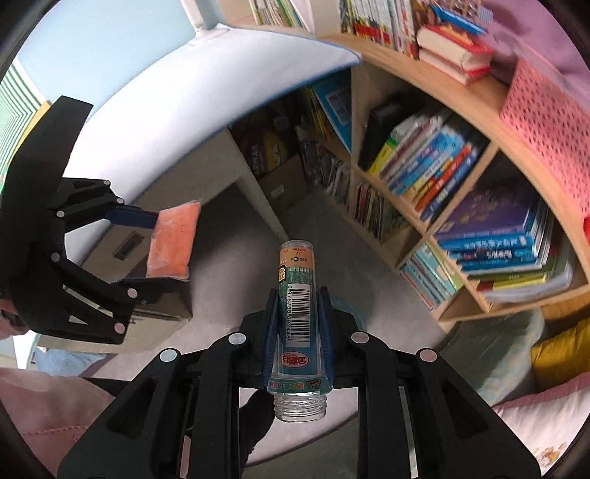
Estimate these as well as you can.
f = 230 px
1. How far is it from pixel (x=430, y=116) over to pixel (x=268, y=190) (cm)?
59.8
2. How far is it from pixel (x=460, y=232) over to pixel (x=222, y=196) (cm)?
101.8
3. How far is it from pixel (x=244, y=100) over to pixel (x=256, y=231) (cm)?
77.3
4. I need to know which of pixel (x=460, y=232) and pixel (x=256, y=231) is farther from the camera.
pixel (x=256, y=231)
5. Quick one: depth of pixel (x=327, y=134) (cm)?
64.0
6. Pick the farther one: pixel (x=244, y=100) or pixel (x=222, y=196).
pixel (x=222, y=196)
